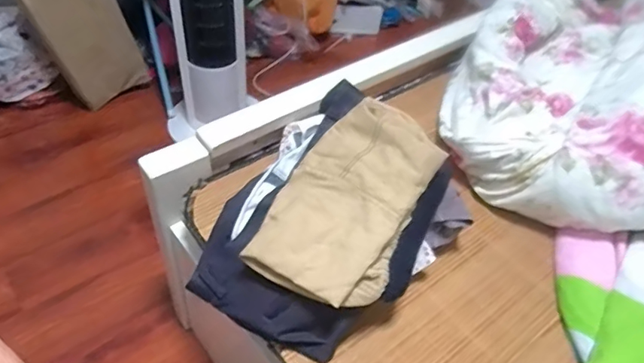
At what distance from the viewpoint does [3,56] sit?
4.582 ft

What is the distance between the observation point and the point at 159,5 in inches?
57.95

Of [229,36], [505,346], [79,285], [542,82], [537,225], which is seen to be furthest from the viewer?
[229,36]

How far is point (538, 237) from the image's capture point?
31.89 inches

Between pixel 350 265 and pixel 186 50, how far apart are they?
2.951 ft

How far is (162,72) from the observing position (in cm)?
154.4

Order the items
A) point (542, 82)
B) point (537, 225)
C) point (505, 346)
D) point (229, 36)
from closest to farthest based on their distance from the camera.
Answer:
point (505, 346) → point (537, 225) → point (542, 82) → point (229, 36)

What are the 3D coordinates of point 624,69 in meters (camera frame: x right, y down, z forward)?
(0.493, -0.182, 0.842)

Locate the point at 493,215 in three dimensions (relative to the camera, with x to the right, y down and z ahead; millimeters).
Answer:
(276, 54, 833)

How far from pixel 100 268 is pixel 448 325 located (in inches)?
32.62

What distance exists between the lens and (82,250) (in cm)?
121.2

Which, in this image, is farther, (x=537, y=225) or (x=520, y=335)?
(x=537, y=225)

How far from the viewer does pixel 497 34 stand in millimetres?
941

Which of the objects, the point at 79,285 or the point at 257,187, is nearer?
the point at 257,187

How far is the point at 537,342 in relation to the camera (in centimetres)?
68.6

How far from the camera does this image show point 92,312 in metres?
1.113

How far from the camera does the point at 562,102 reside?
3.090 ft

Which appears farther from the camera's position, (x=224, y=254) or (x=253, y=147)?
(x=253, y=147)

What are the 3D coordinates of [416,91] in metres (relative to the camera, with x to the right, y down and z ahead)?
(0.190, -0.181, 1.042)

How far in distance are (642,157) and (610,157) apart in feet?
0.126

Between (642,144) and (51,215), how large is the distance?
124.4 centimetres

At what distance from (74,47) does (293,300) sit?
1.123 meters

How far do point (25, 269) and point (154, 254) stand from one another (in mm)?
281
